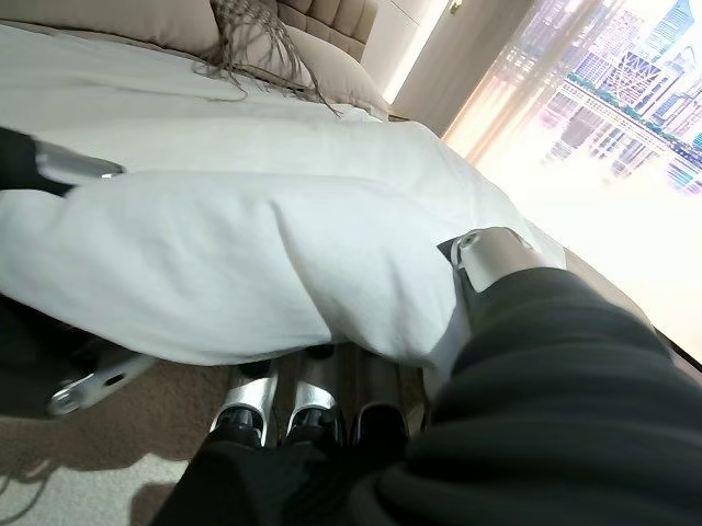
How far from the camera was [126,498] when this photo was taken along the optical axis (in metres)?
0.234

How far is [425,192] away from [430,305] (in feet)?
2.458

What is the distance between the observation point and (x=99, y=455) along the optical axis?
242 mm

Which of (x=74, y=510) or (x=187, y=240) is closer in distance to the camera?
(x=187, y=240)

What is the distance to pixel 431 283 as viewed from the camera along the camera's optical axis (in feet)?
0.285

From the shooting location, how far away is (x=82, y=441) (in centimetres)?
24.4

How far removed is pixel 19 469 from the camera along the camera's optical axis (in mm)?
232

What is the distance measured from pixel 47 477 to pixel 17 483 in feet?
0.070

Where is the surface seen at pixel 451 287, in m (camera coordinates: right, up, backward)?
(0.026, -0.005, -0.087)

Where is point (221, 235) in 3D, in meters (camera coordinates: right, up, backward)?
(-0.033, 0.009, -0.085)

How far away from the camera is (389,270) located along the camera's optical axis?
87 mm

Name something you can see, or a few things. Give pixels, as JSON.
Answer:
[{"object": "duvet", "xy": [251, 242]}]

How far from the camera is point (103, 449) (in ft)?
0.802

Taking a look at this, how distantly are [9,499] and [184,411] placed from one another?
4.82 inches

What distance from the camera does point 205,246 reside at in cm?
8.5

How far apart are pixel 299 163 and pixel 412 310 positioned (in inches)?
21.08
